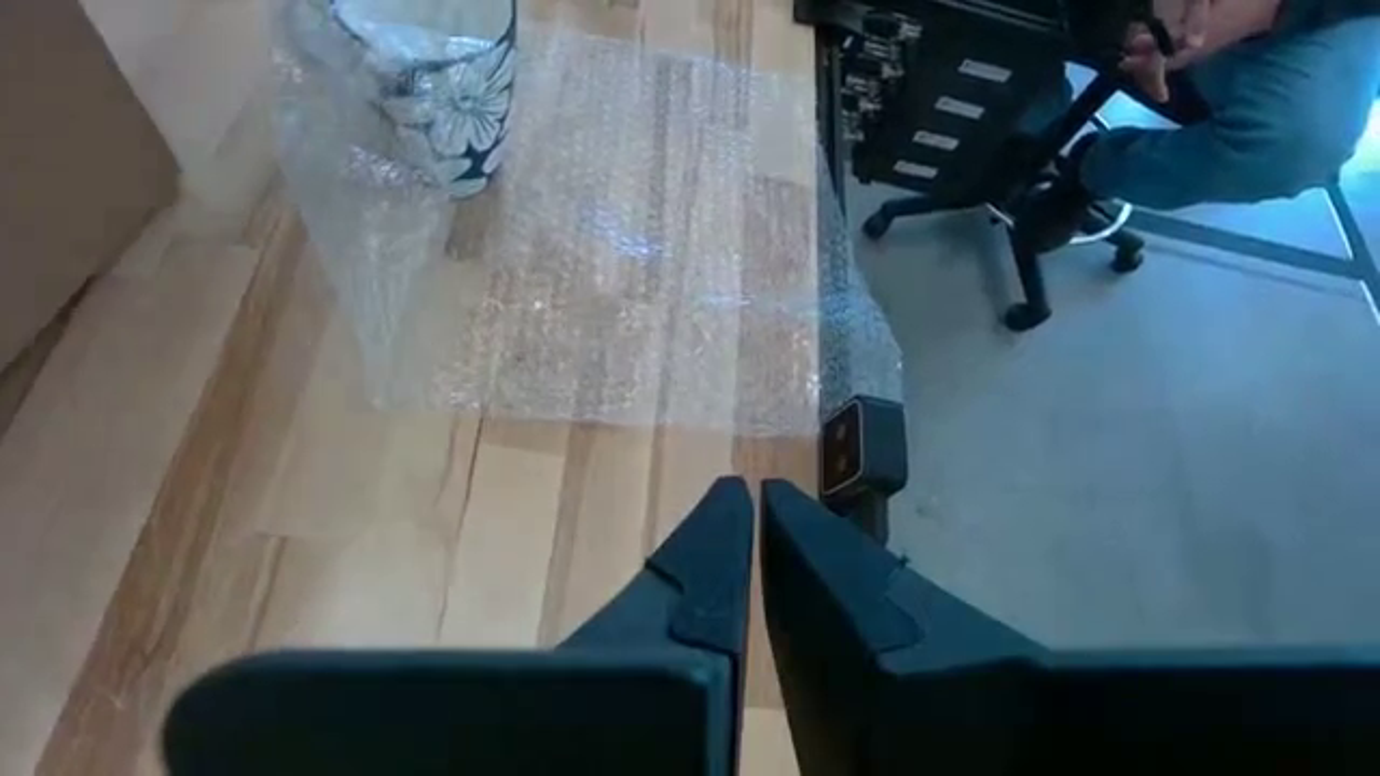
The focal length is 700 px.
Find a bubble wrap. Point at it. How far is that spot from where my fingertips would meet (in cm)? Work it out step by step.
Where the fingertips would meet: at (760, 516), depth ≈ 11.0 cm
Bubble wrap: at (630, 292), depth ≈ 41.7 cm
Forward = object depth - fingertip depth = 41.7 - 11.0 = 30.7 cm
Right of the fingertips ≈ -4.9 cm
Down from the fingertips ≈ -8.0 cm
Straight-line distance = √(forward² + right² + down²) = √(30.7² + (-4.9)² + (-8.0)²) = 32.1 cm
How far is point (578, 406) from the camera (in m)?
0.380
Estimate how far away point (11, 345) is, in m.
0.317
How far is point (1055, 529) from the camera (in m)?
1.316
